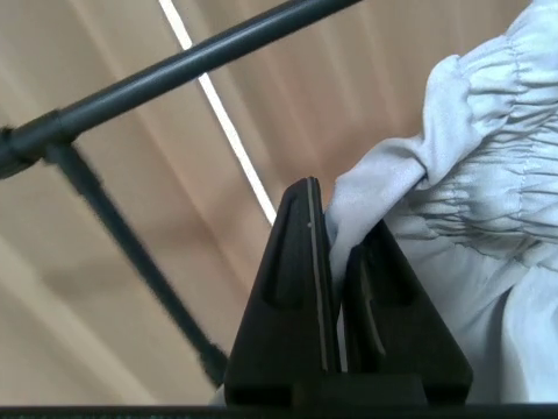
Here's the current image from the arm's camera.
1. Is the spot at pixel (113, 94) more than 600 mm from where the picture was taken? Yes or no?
no
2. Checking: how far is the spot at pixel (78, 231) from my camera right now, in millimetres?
approx. 555 mm
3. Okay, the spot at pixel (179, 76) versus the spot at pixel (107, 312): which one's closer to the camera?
the spot at pixel (179, 76)
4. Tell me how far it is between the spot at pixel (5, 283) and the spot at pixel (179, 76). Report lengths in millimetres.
approx. 481 mm
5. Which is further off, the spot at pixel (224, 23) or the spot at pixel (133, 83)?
the spot at pixel (224, 23)
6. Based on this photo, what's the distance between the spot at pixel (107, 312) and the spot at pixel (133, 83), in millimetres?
approx. 452 mm
